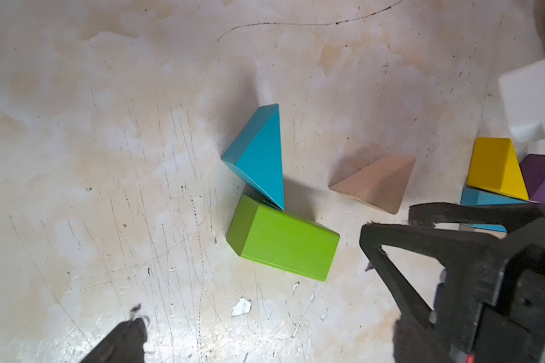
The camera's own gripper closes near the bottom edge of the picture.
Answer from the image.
Report the depth value at the wood block seen at (273, 238). (in centimetres) No need to be exact.
Answer:
Estimated at 18 centimeters.
How should I move, left or right, to get my gripper in line with the purple block seen at (539, 173)?
Answer:
Pretty sure it's right.
How far away from the viewer does the purple block seen at (539, 173) sit, in centimetres? No need to be exact.
Answer:
That's 30 centimeters.
hand lined up w/ the wood block seen at (273, 238) to within 2 centimeters? (Y/N)
Answer:
N
